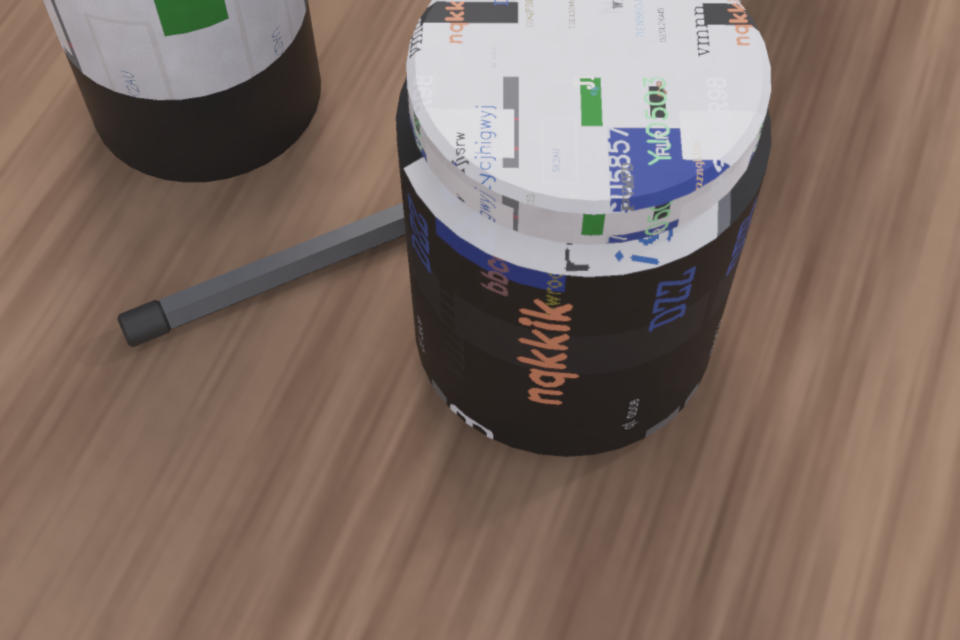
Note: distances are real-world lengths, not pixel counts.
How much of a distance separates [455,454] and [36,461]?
0.117 metres

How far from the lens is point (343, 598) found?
34.2 cm

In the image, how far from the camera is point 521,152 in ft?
0.887

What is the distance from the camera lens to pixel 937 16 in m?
0.447

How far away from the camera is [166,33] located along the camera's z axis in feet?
1.165

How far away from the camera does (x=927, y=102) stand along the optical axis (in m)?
0.428

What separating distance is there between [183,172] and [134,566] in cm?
12.7

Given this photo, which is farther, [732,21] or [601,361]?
[601,361]

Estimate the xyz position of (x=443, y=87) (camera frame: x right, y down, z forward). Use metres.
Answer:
(-0.008, -0.050, 0.279)

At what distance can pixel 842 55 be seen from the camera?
0.438 meters

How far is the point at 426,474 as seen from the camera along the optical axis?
0.361 m

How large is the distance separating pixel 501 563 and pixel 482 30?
0.466 ft

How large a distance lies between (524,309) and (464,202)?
0.030 m

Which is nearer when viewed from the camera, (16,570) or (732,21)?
(732,21)

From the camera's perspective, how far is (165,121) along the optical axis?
38.7cm

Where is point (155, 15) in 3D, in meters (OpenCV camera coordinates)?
(-0.087, -0.082, 0.349)

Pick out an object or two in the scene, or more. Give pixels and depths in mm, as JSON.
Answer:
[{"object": "pencil", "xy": [260, 276], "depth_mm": 383}]

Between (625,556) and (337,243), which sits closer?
(625,556)
